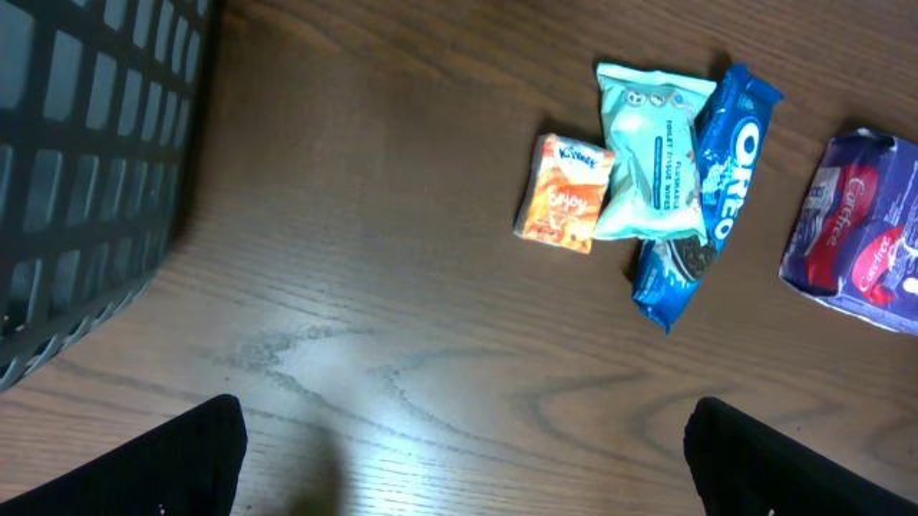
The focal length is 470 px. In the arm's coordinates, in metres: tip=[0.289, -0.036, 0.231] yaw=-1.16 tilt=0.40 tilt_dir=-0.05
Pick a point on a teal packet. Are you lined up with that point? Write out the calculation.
Teal packet: pixel (654, 101)
Where the gripper would land: (398, 272)
Error right in the picture ~ 0.168 m
Error up in the picture ~ 0.119 m
Picture right, in the arm's axes = (cos(yaw), sin(yaw)) = (cos(-1.16), sin(-1.16)) = (0.399, -0.917)
Picture up, in the arm's axes = (-sin(yaw), cos(yaw)) = (0.917, 0.399)
Move = error right * picture right + error up * picture up = 0.168 * (0.399, -0.917) + 0.119 * (0.917, 0.399) = (0.176, -0.107) m
Target = tip + move = (0.289, -0.036) + (0.176, -0.107) = (0.465, -0.143) m
Length of the move = sqrt(0.176**2 + (-0.107)**2) = 0.206 m
Lined up (within 0.02 m)? 0.206 >= 0.02, so no
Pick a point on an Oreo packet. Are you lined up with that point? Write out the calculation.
Oreo packet: pixel (735, 119)
Where the gripper would land: (398, 272)
Error right in the picture ~ 0.232 m
Error up in the picture ~ 0.109 m
Picture right, in the arm's axes = (cos(yaw), sin(yaw)) = (cos(-1.16), sin(-1.16)) = (0.399, -0.917)
Picture up, in the arm's axes = (-sin(yaw), cos(yaw)) = (0.917, 0.399)
Move = error right * picture right + error up * picture up = 0.232 * (0.399, -0.917) + 0.109 * (0.917, 0.399) = (0.193, -0.169) m
Target = tip + move = (0.289, -0.036) + (0.193, -0.169) = (0.482, -0.205) m
Length of the move = sqrt(0.193**2 + (-0.169)**2) = 0.257 m
Lined up (within 0.02 m)? 0.257 >= 0.02, so no
